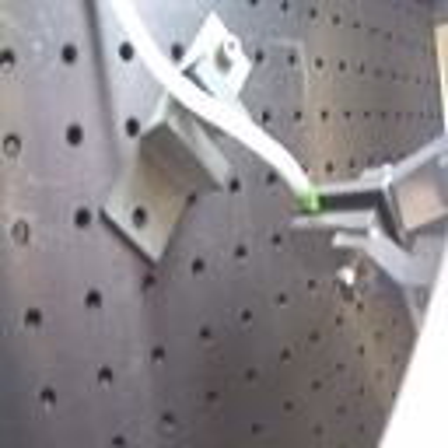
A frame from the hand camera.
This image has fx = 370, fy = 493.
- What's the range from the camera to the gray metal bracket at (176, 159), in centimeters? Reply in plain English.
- Somewhere near 14.2 centimetres.
